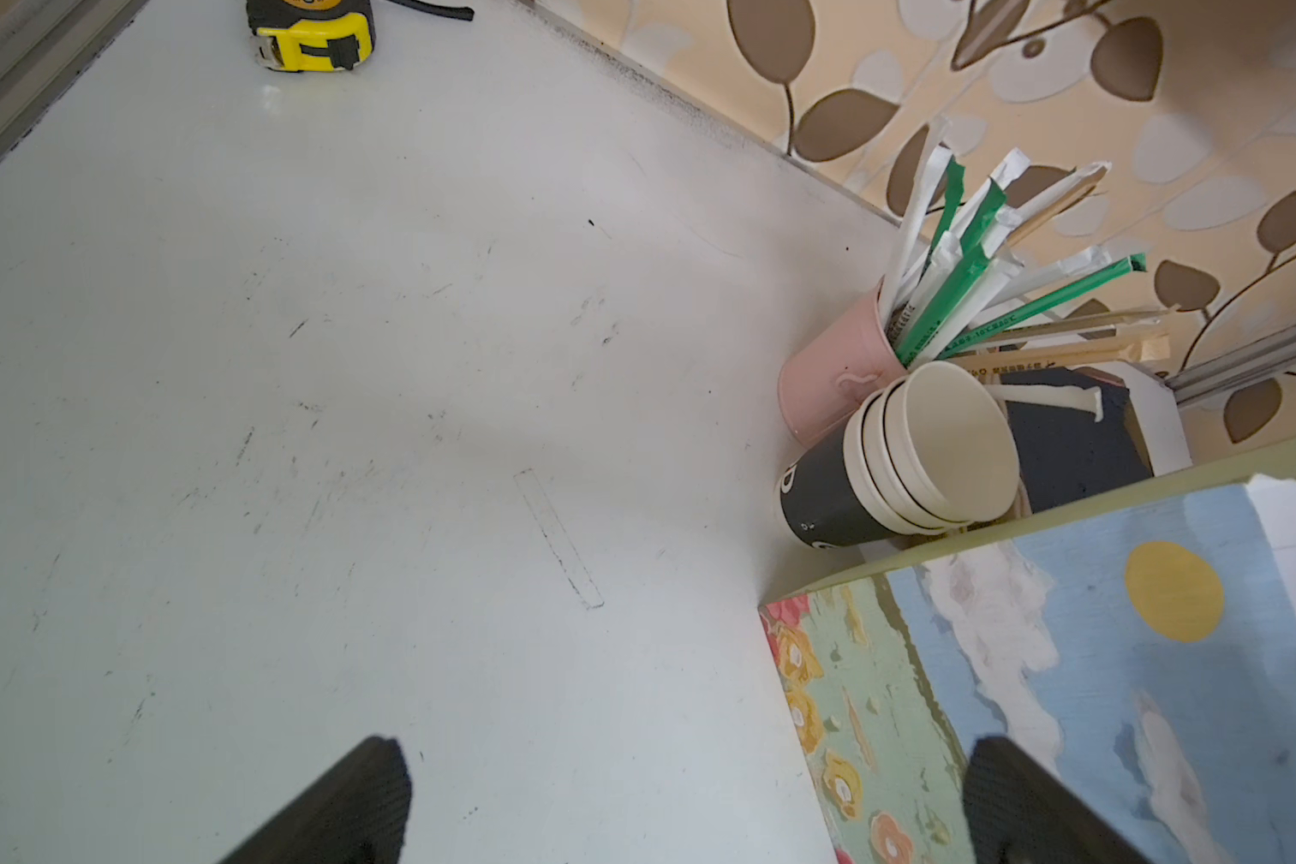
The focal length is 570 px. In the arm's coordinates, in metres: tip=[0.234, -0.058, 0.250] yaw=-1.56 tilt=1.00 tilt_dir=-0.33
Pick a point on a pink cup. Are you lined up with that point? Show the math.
Pink cup: at (843, 367)
Spot straight below the gripper: (466, 748)
Error right in the picture: about 0.200 m
Error up in the picture: about 0.218 m
Picture right, in the arm's axes = (cos(yaw), sin(yaw)) = (cos(-1.56), sin(-1.56)) = (0.011, -1.000)
Picture up, in the arm's axes = (-sin(yaw), cos(yaw)) = (1.000, 0.011)
Move = error right * picture right + error up * picture up = 0.200 * (0.011, -1.000) + 0.218 * (1.000, 0.011) = (0.220, -0.198) m
New position = tip + move = (0.234, -0.058) + (0.220, -0.198) = (0.454, -0.256) m
Distance to move = sqrt(0.220^2 + (-0.198)^2) = 0.296 m
Lined up (within 0.02 m)? 0.296 >= 0.02, so no
